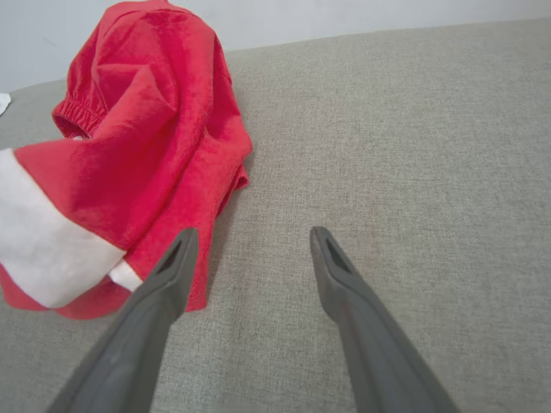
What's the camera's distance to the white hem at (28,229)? 0.105 meters
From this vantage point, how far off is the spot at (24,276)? 0.108 meters
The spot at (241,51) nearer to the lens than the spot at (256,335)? no
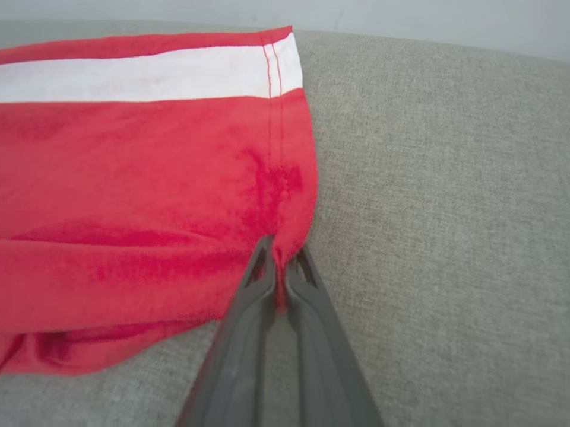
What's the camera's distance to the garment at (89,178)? 0.117 meters
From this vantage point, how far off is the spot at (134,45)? 0.160 meters
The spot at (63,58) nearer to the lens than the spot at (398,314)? no
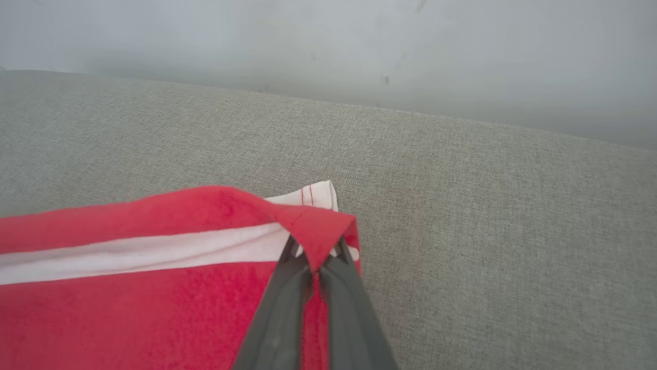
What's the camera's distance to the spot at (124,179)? 0.190 meters
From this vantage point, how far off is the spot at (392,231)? 0.150 meters
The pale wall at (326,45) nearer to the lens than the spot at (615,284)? no
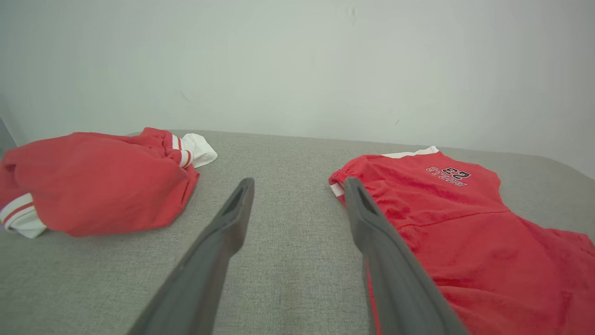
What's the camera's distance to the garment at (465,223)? 0.242 meters
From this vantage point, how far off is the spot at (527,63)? 0.562 meters
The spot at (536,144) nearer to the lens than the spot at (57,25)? no
